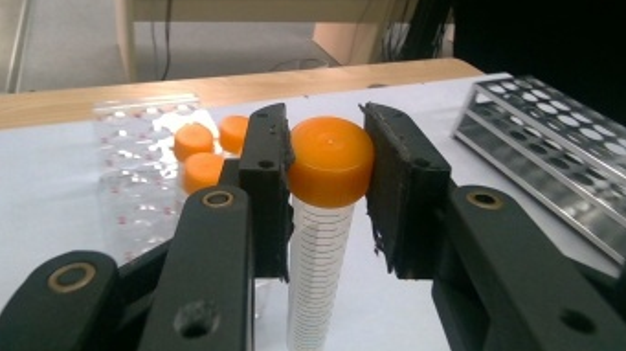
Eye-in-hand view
Would the orange cap go between two walls 3 cm apart?
yes
Estimate the distance between the camera and the orange cap.
9.7 cm
